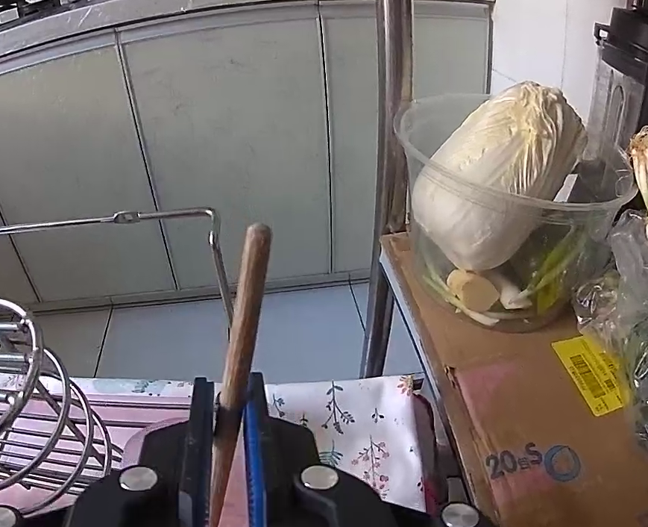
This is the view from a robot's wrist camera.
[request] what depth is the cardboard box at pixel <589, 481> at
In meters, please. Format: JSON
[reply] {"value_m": 0.275}
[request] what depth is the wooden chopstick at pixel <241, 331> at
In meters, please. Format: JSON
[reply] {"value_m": 0.106}
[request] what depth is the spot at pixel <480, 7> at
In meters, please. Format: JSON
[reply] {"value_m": 0.827}
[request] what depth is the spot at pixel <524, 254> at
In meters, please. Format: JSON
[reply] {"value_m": 0.389}
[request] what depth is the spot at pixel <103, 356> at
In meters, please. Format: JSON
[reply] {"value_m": 1.019}
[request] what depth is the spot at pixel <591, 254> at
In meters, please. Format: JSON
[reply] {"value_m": 0.372}
